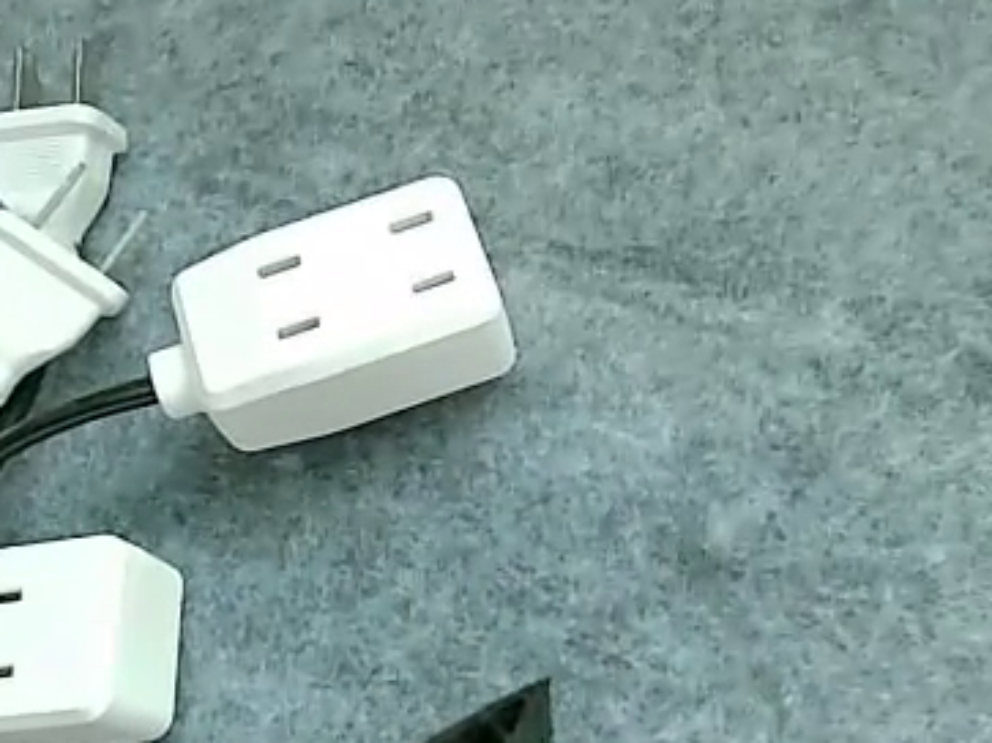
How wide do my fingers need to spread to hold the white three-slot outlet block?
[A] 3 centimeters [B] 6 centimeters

A

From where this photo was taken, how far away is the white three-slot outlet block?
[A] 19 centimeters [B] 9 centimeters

A

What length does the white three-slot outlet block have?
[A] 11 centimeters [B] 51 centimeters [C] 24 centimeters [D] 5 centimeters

D

